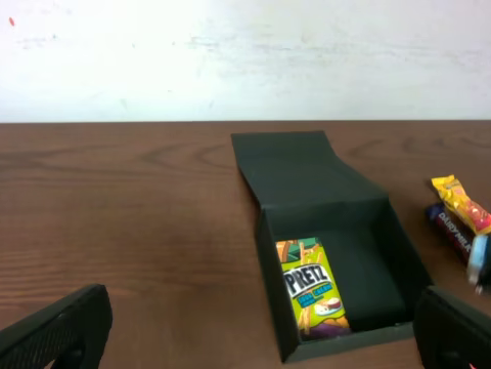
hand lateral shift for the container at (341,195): 12.2 cm right
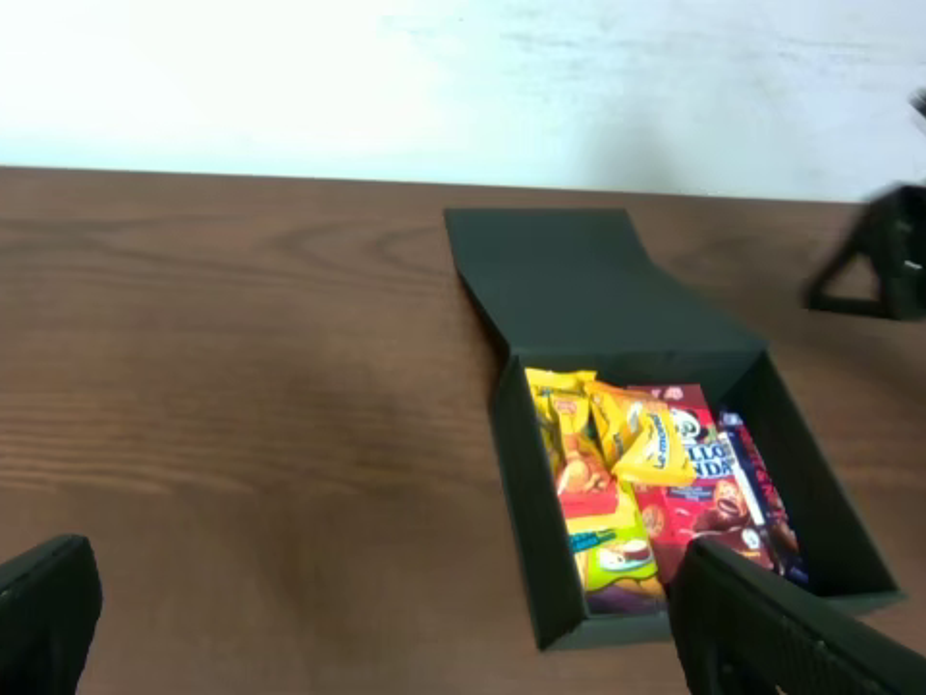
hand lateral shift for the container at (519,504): 9.7 cm right
